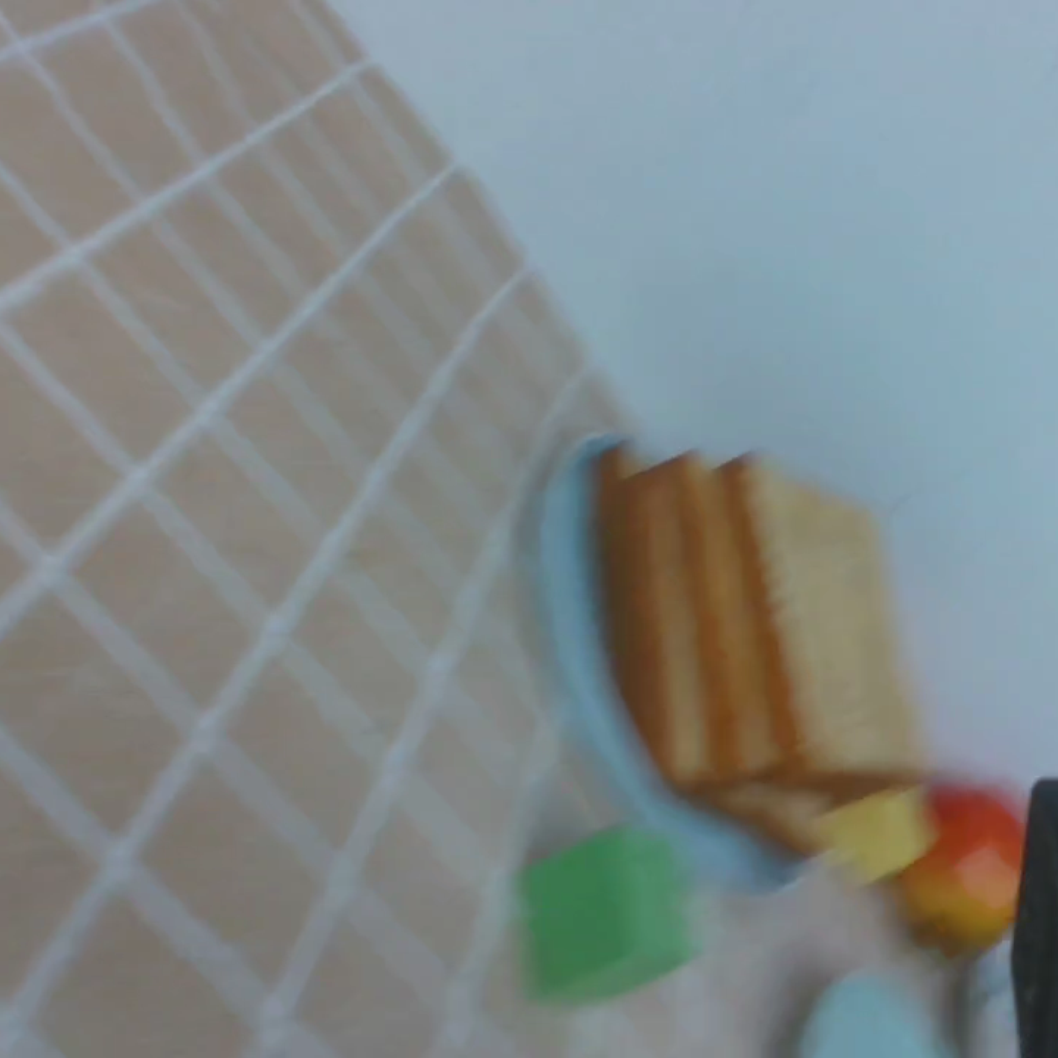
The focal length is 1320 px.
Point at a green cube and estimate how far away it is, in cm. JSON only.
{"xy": [606, 891], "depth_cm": 34.7}
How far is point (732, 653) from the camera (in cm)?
43.5
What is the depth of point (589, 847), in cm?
35.4
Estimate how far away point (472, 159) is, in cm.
54.4
